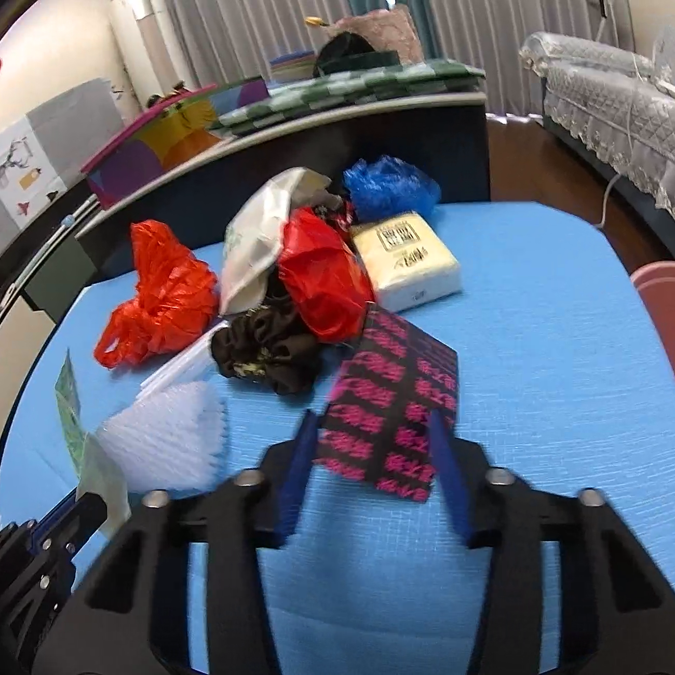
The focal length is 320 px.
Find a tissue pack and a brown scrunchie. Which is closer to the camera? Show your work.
Tissue pack: at (410, 260), depth: about 18.1 cm
Brown scrunchie: at (270, 353), depth: about 16.0 cm
Depths: 16.0 < 18.1
Answer: brown scrunchie
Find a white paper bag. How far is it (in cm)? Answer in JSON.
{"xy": [259, 234], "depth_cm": 17.4}
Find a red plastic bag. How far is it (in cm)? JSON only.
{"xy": [161, 296], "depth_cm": 19.3}
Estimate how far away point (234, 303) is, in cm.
21.4
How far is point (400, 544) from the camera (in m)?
0.111
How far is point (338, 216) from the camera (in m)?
0.236
